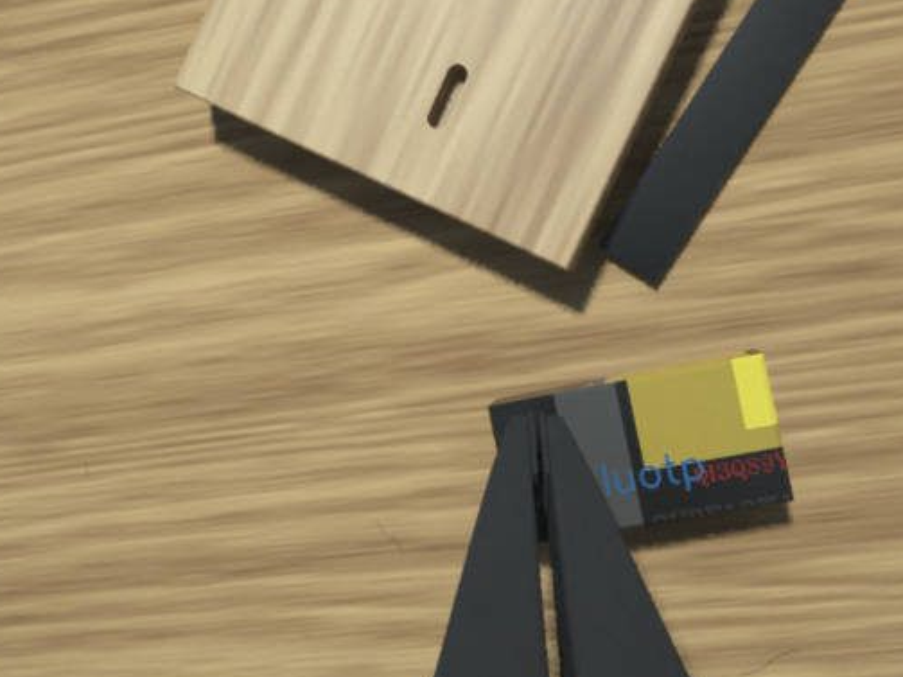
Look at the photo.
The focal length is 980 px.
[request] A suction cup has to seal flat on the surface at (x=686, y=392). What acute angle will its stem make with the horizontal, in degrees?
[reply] About 90°.
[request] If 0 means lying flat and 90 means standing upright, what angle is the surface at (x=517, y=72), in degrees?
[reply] About 0°.
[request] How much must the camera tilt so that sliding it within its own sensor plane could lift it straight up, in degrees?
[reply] About 79°.
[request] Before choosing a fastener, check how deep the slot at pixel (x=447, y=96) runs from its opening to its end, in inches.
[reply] About 0.2 inches.
